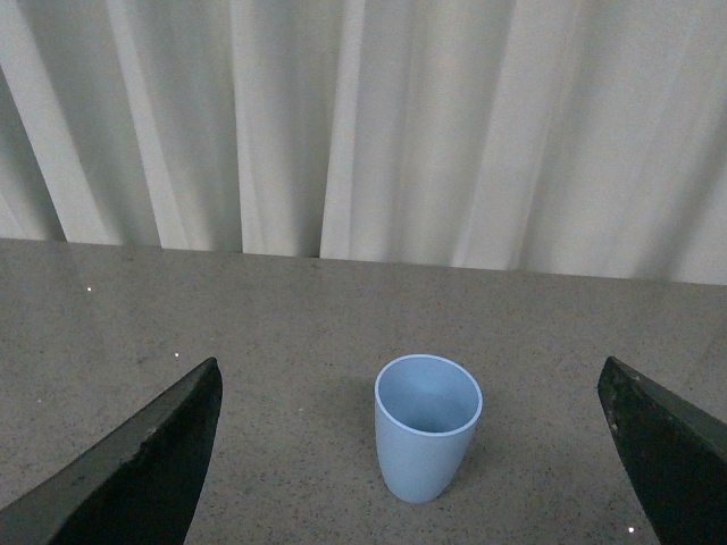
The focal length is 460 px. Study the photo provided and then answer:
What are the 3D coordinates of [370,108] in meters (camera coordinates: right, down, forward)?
(0.010, -0.210, 0.556)

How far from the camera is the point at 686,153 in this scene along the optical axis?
57.3cm

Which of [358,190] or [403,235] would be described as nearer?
[358,190]

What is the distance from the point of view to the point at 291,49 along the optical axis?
0.546 meters

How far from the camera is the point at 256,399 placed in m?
0.450

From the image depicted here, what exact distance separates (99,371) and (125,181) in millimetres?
334

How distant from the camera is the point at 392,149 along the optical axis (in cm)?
59.2

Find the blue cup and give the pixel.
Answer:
[425, 427]

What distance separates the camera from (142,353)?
501 millimetres

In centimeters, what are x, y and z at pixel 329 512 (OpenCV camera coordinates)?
(-2.6, 18.2, 35.1)

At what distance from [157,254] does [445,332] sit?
0.456 m

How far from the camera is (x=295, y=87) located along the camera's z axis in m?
0.574

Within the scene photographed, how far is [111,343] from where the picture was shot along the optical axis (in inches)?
20.27

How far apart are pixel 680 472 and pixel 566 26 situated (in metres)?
0.545

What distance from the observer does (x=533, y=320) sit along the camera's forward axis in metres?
0.581

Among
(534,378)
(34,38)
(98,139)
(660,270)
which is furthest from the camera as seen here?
(660,270)

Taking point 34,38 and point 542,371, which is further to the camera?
point 34,38

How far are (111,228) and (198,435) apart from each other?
729mm
